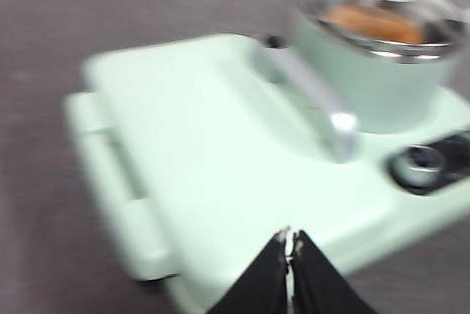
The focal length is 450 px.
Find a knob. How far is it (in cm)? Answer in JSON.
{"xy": [417, 167], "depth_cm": 37.6}
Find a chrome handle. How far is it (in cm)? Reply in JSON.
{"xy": [279, 63], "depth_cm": 37.6}
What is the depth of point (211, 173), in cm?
32.0
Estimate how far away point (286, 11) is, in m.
0.694
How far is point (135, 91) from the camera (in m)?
0.373
